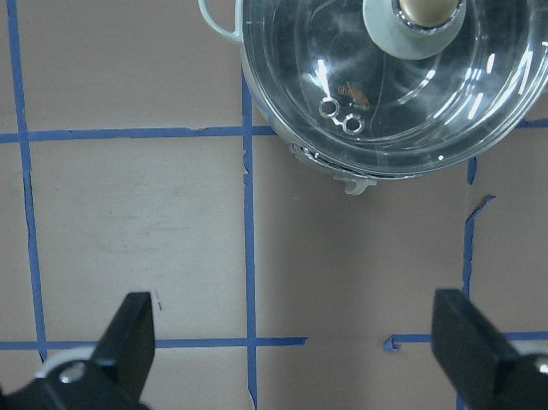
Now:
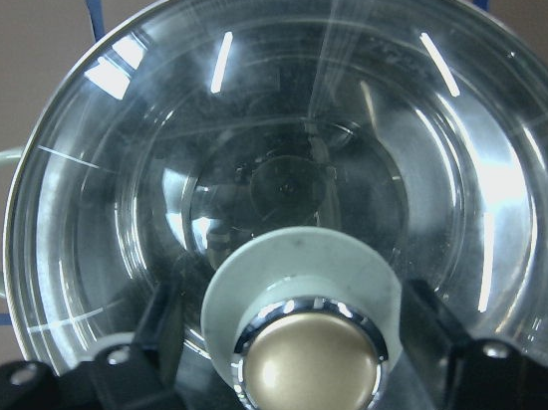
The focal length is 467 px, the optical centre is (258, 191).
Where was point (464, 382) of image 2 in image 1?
on the gripper
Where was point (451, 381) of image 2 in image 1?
on the gripper
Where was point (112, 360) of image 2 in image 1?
on the gripper
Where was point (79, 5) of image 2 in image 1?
out of view
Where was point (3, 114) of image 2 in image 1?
out of view
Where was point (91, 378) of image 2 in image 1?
on the gripper
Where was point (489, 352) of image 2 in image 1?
on the gripper
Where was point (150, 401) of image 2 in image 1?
on the gripper
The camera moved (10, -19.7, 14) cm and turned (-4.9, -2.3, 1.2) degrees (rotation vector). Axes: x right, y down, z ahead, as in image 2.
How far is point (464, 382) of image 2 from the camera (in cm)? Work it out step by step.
In image 1: it moves with the camera, so can't triangulate
Estimated depth ≈ 9.4 cm
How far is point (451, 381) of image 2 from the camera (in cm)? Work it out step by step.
In image 1: it moves with the camera, so can't triangulate
Estimated depth ≈ 11.3 cm
